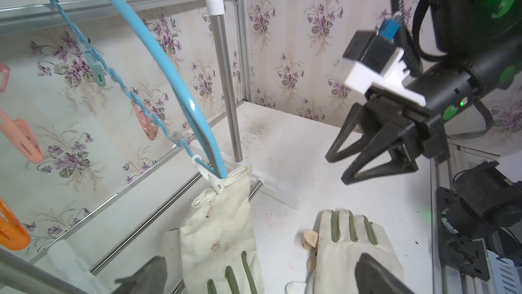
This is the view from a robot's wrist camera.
**Question:** How far apart sideways are the gripper tips and the off-white canvas glove @ (222, 268), and in what direction?
A) left: 2.3 inches B) right: 2.3 inches
**Answer:** A)

**Question:** From the tips of the fingers, how far is it to the pink clip @ (33, 153)?
A) 14.1 inches B) 19.8 inches
**Answer:** A)

**Question:** Up or down, and how much, to bring the fingers in line with the off-white canvas glove @ (222, 268) in the wrist camera picture?
A) down: 7.3 inches B) up: 7.3 inches
**Answer:** A)

**Question:** Tell me how much farther the gripper must advance to line up with the off-white canvas glove @ (222, 268).
A) 4.9 inches B) 7.1 inches
**Answer:** A)

